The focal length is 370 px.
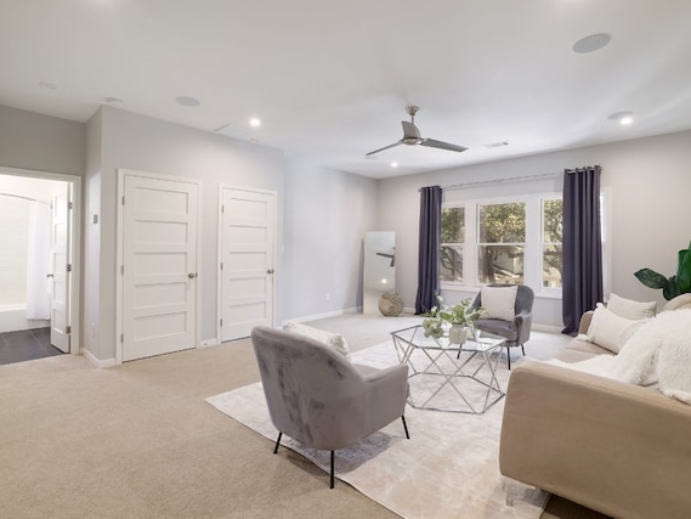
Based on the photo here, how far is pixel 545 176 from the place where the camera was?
570 centimetres

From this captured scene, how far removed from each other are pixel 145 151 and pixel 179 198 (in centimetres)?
63

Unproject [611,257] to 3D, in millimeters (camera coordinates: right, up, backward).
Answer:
(3778, 35, -5107)

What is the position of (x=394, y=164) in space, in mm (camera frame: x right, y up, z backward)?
(881, 1706, -6594)

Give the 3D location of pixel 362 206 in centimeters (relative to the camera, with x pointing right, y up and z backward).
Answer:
(37, 113, -774)

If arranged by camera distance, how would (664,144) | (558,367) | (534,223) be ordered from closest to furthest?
1. (558,367)
2. (664,144)
3. (534,223)

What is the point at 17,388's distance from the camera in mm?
3480

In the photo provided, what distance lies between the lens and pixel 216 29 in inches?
104

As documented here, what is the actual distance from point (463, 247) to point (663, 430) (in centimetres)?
552

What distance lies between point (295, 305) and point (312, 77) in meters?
4.10

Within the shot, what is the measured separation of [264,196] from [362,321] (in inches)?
110

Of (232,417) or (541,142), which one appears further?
(541,142)

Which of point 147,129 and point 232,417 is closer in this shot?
point 232,417

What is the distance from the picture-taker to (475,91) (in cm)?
355

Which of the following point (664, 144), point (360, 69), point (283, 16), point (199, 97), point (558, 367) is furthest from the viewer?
point (664, 144)

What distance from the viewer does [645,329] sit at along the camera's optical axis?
2096mm

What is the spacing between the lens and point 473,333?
3.28 meters

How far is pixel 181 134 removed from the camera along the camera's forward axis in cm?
465

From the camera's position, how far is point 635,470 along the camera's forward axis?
4.85 feet

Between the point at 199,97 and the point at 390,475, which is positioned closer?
the point at 390,475

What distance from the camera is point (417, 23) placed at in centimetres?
251

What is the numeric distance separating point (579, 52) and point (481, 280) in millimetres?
4290

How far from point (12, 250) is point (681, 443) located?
27.4 ft
